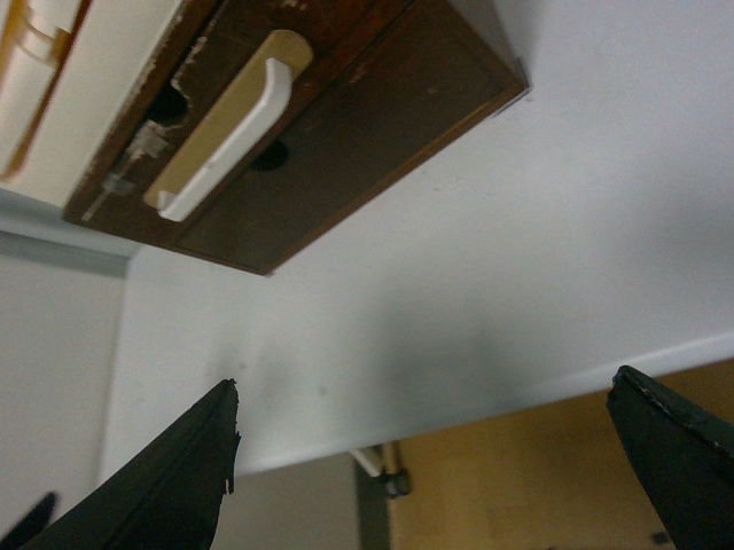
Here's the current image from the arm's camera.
Prompt: What is the depth value of the spot at (640, 225)?
Response: roughly 0.266 metres

Prompt: What is the depth value of the spot at (531, 80)?
Response: roughly 0.345 metres

Prompt: What is the depth value of the spot at (137, 470)?
Response: roughly 0.072 metres

Prompt: What is the depth value of the spot at (290, 46)?
Response: roughly 0.274 metres

Prompt: What is the depth value of the spot at (707, 317)?
Response: roughly 0.232 metres

